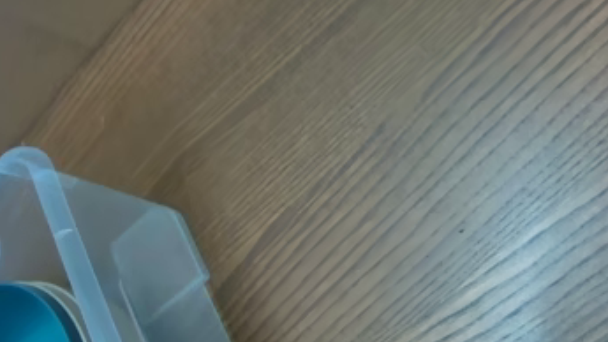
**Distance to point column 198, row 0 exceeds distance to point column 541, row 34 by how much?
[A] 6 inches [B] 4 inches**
[A]

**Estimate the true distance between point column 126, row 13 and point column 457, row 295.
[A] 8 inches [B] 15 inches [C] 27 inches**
[B]

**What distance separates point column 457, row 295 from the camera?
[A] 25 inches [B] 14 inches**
[B]

